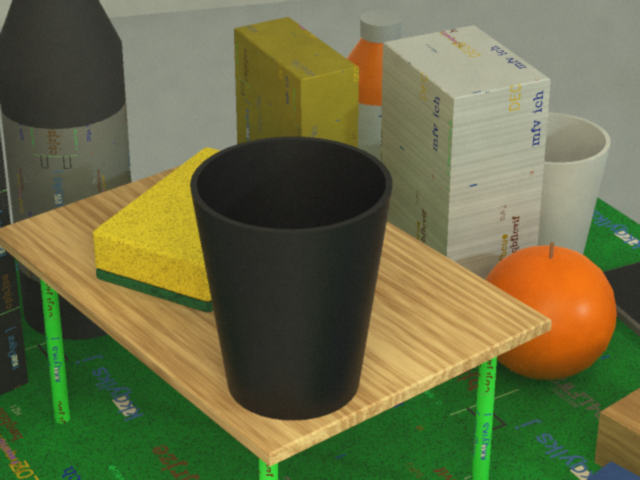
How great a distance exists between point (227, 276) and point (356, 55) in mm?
462

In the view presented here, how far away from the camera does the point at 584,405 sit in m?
0.969

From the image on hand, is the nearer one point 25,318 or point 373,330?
point 373,330

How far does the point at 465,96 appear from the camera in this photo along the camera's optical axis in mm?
952

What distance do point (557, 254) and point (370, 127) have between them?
0.228m

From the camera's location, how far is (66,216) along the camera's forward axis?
91.5cm

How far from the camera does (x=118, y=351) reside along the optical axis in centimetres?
101.8

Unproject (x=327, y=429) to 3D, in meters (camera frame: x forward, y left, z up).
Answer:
(0.746, -0.003, -0.088)

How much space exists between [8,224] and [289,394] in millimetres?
265

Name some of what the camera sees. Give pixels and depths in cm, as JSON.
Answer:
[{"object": "cup", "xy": [292, 277], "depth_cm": 69.7}]

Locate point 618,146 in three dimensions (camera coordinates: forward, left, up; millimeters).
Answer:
(3225, -597, 187)

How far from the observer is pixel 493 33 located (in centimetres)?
371.9

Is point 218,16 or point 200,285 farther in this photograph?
point 218,16

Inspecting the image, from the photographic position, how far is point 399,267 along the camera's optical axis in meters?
0.867

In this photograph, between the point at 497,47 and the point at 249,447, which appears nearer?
the point at 249,447

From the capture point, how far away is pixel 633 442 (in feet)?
2.922

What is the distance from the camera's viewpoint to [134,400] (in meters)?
0.973

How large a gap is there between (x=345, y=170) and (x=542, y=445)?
263 mm
